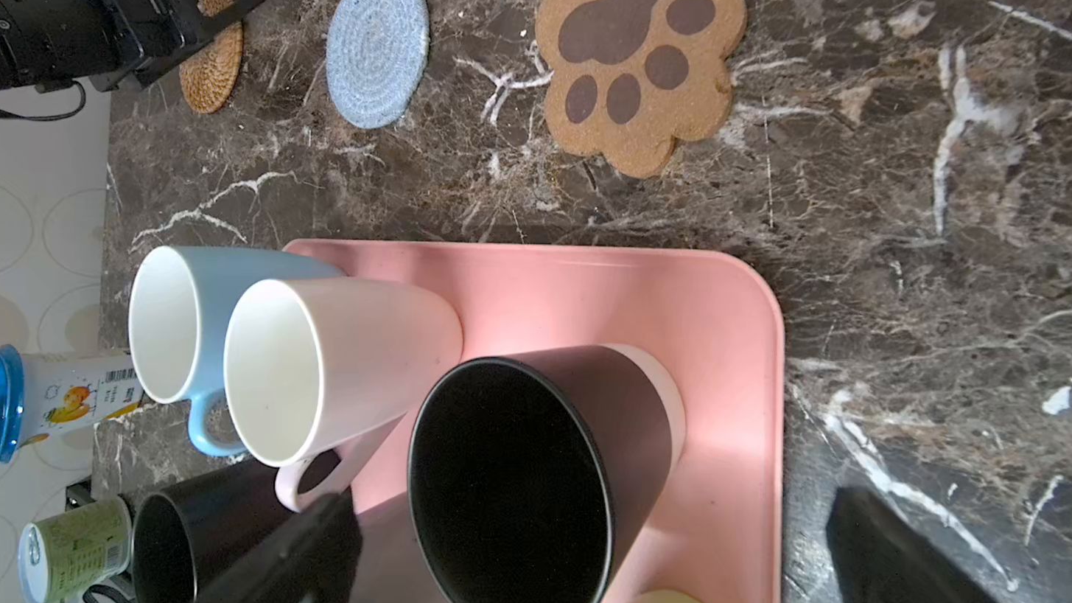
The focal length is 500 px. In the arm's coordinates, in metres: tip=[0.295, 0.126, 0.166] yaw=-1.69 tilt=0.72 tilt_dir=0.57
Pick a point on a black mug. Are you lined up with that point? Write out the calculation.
Black mug: at (547, 436)
Going straight down, the gripper lands at: (749, 373)
Error right in the image ~ -0.096 m
Error up in the image ~ -0.035 m
Image right, in the arm's axes = (cos(yaw), sin(yaw)) = (cos(-1.69), sin(-1.69)) = (-0.119, -0.993)
Image up, in the arm's axes = (-sin(yaw), cos(yaw)) = (0.993, -0.119)
Move = error right * image right + error up * image up = -0.096 * (-0.119, -0.993) + (-0.035) * (0.993, -0.119) = (-0.023, 0.099) m
New position = tip + move = (0.295, 0.126) + (-0.023, 0.099) = (0.272, 0.225) m
Distance to move = sqrt((-0.023)**2 + 0.099**2) = 0.102 m
Lined up (within 0.02 m)? 0.102 >= 0.02, so no
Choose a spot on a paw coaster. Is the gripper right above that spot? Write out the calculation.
Paw coaster: at (641, 22)
Going straight down, the gripper lands at: (749, 373)
Error right in the image ~ -0.050 m
Error up in the image ~ 0.163 m
Image right, in the arm's axes = (cos(yaw), sin(yaw)) = (cos(-1.69), sin(-1.69)) = (-0.119, -0.993)
Image up, in the arm's axes = (-sin(yaw), cos(yaw)) = (0.993, -0.119)
Move = error right * image right + error up * image up = -0.050 * (-0.119, -0.993) + 0.163 * (0.993, -0.119) = (0.168, 0.030) m
New position = tip + move = (0.295, 0.126) + (0.168, 0.030) = (0.463, 0.156) m
Distance to move = sqrt(0.168**2 + 0.030**2) = 0.171 m
Lined up (within 0.02 m)? 0.171 >= 0.02, so no
